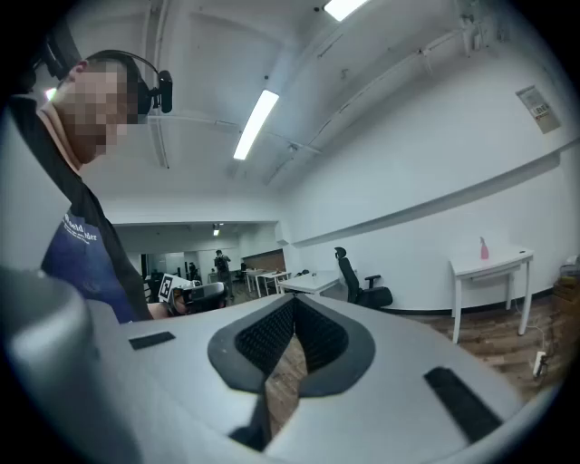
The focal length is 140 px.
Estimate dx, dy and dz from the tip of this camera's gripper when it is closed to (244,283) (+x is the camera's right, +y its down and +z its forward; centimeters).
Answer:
(-216.4, 233.2, 539.7)

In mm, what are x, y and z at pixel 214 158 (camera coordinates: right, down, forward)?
(-1675, -1454, 2460)

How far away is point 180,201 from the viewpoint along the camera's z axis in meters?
2.305

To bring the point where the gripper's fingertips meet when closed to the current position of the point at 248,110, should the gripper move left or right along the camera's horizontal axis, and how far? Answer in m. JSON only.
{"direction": "left", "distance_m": 0.683}

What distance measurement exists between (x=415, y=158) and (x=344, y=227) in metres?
1.413

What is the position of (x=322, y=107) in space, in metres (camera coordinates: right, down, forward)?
(0.433, -1.905, 1.749)

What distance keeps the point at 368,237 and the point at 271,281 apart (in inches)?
107.42

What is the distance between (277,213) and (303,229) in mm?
900

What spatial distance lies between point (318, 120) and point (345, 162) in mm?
884

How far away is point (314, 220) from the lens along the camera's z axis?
275.1cm

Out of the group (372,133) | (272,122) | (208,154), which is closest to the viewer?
(372,133)

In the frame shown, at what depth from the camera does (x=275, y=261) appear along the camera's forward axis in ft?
15.146

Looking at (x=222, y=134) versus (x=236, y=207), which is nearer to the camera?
(x=222, y=134)

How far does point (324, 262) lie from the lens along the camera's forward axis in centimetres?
277.7

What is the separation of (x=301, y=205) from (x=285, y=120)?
1.717m

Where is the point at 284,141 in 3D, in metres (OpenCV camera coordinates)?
(-0.205, -1.660, 2.404)

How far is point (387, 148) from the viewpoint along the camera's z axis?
4.990 feet

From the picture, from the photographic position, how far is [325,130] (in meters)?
2.020

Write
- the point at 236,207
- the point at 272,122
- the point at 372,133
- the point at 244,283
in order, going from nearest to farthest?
the point at 372,133 < the point at 272,122 < the point at 236,207 < the point at 244,283

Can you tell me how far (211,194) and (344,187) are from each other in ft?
8.852

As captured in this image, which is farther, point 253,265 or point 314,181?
point 253,265

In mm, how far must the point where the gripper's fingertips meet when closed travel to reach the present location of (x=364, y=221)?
2077

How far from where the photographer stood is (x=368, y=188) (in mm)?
1823

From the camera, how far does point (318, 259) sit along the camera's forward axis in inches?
114.99

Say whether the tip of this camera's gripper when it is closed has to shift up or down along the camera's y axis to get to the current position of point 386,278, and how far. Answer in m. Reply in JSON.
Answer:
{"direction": "down", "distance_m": 0.700}

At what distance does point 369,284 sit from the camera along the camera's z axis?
72.91 inches
